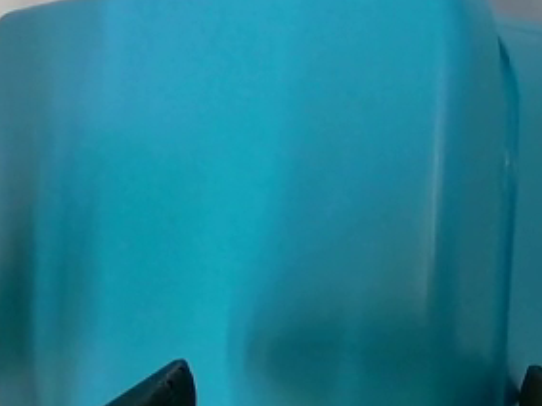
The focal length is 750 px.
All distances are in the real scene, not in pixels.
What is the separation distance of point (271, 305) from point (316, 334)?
0.013 metres

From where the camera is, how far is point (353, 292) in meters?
0.136

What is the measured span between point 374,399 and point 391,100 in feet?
0.175

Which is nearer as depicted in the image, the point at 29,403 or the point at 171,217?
the point at 171,217

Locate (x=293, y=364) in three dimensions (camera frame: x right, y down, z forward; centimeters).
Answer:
(0.5, 3.2, 14.9)

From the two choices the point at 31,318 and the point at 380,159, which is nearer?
the point at 380,159

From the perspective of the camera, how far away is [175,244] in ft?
0.580

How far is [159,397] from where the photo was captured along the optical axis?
0.127 meters

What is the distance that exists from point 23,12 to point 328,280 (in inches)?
5.26

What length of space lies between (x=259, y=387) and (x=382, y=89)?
0.068 metres

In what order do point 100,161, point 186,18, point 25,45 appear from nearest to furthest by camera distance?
1. point 186,18
2. point 100,161
3. point 25,45

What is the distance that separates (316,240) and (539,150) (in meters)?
0.045

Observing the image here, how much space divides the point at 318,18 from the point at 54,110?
100mm

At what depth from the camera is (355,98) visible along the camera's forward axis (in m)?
0.134

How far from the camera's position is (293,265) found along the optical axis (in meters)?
0.147

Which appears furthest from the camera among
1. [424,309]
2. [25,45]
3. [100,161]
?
[25,45]

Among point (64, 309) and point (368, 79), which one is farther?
point (64, 309)

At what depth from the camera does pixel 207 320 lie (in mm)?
169

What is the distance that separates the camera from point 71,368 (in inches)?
8.56

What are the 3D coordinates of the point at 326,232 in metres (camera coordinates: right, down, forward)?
(0.010, 0.006, 0.140)

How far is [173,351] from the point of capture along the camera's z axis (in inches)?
7.05

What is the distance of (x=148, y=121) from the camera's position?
0.183 m

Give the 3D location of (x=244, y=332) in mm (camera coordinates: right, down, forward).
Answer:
(-6, 27, 159)
